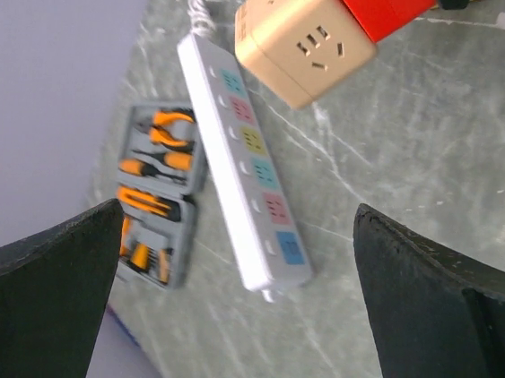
(1) With a depth crop keeping only points closer than some threshold, which of the beige cube adapter or the white plastic power strip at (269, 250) could be kept while the other is removed?
Solution: the beige cube adapter
(2) If the gripper traveled in a straight line from the camera to each object, which trip would be shorter, the white plastic power strip or the beige cube adapter?
Solution: the beige cube adapter
